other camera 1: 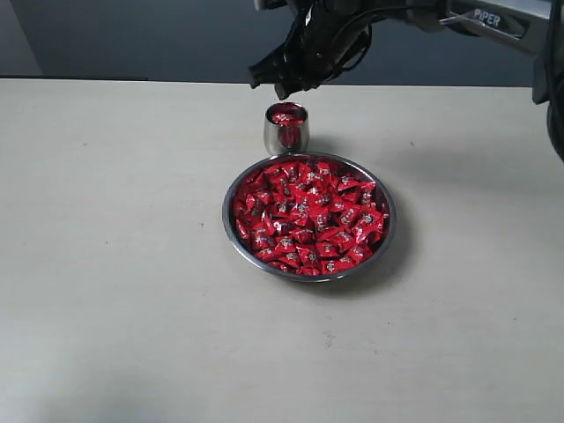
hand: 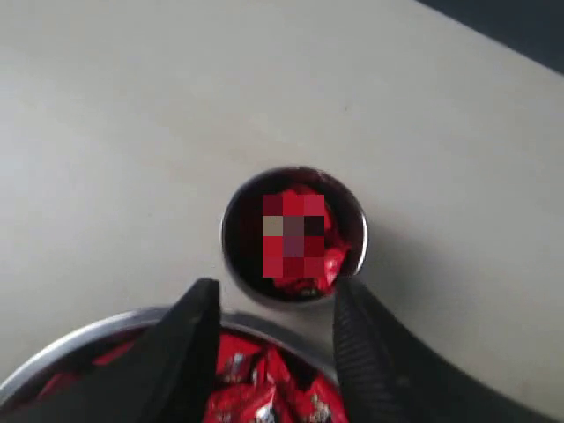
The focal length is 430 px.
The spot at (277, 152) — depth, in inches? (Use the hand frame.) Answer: It's 10.9 in away.
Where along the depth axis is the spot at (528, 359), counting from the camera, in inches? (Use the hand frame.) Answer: 10.0 in from the camera.
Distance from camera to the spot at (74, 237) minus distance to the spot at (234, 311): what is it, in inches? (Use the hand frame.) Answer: by 1.6 in
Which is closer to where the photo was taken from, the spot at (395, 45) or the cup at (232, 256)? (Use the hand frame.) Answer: The cup at (232, 256), it seems.
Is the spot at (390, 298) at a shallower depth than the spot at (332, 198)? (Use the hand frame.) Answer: no
